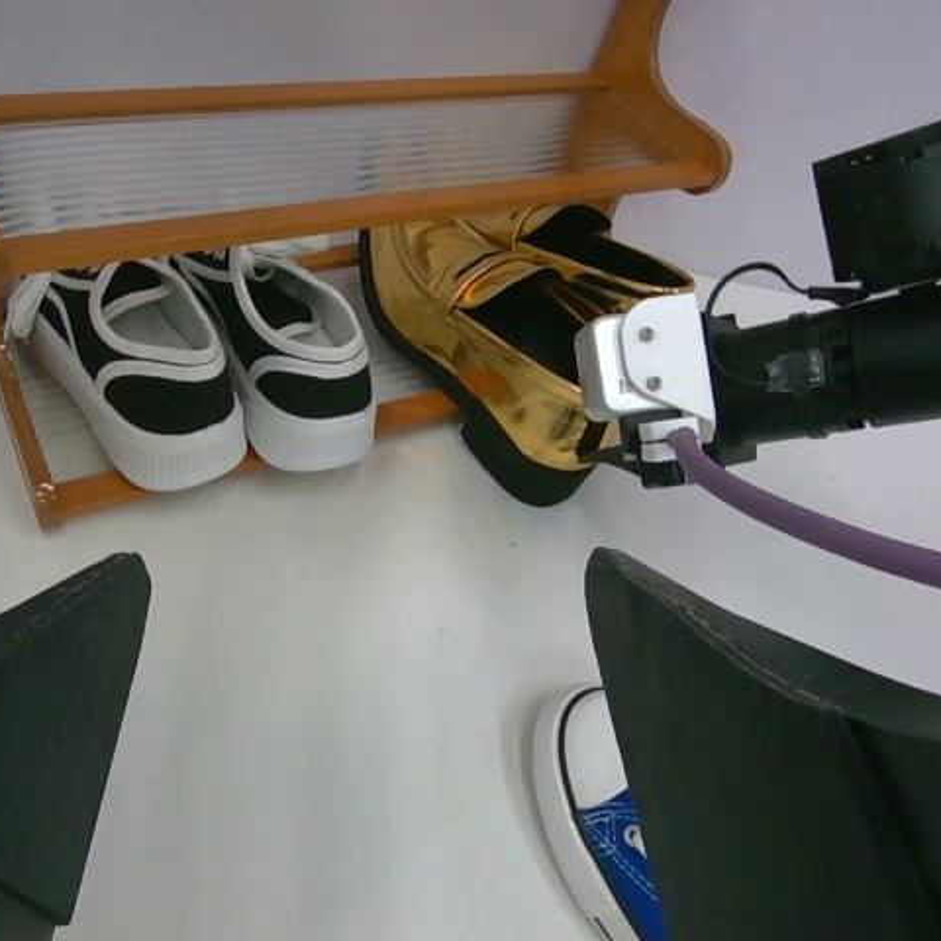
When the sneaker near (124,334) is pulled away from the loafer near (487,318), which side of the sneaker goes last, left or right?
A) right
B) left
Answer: A
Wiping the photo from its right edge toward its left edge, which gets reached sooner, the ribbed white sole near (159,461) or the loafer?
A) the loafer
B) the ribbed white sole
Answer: A
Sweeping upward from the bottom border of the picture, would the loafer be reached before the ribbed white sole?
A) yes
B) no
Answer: B
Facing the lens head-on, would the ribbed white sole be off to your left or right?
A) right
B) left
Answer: A
